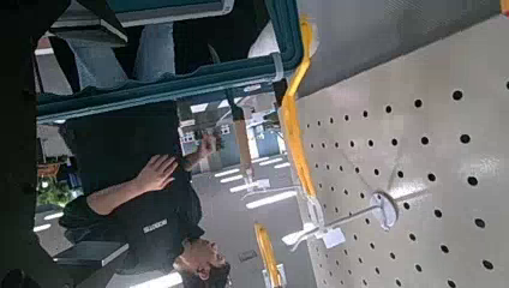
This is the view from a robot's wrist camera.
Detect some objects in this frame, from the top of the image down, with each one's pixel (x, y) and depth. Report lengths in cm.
yellow handled tool: [289, 107]; 22.1 cm
white pegboard: [430, 124]; 18.9 cm
metal pegboard hook: [383, 207]; 24.9 cm

